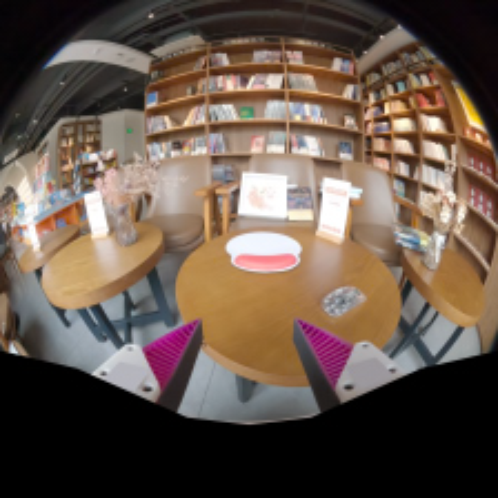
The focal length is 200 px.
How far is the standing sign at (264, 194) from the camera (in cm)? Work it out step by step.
True size ≈ 28.4 cm
Endpoints: (241, 194), (285, 194)
Apparent size = 285 - 241 = 44 px
Distance from the camera = focal length · true size / apparent size = 200 · 28.4 / 44 = 129.1 cm
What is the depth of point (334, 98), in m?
1.537
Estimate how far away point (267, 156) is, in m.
1.248
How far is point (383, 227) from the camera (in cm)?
110.2
